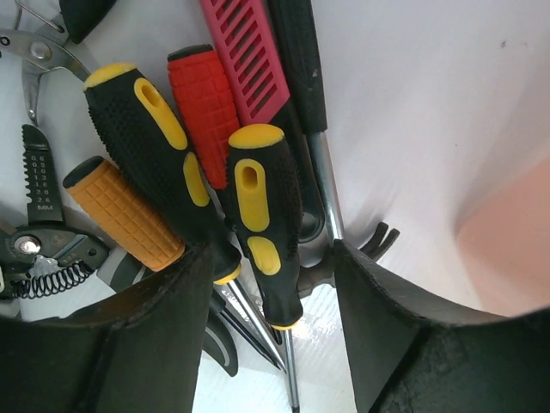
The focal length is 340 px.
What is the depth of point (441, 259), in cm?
22.2
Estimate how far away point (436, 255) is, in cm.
21.9
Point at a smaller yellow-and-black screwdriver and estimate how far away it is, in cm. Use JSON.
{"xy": [264, 189], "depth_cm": 12.4}
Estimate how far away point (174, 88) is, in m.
0.130
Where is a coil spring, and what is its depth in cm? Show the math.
Position in the image: (50, 284)
Opposite edges: (13, 294), (91, 270)
Apparent span = √((91 - 13)² + (294 - 270)²) = 82 px
Actual span ≈ 3.5 cm
Distance = focal length · actual span / apparent span = 340 · 3.5 / 82 = 14.5 cm
